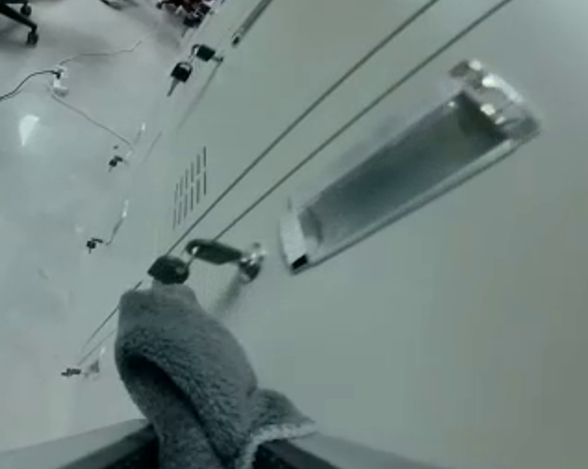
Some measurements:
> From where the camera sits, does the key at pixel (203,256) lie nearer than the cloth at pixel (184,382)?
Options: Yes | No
No
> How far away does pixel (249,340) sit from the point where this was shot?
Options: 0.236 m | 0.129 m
0.129 m
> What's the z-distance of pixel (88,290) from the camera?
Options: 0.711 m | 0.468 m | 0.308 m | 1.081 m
0.468 m
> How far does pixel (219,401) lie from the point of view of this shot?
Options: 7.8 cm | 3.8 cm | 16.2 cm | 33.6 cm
7.8 cm
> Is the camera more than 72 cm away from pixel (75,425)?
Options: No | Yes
No
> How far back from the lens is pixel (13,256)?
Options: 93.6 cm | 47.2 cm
47.2 cm
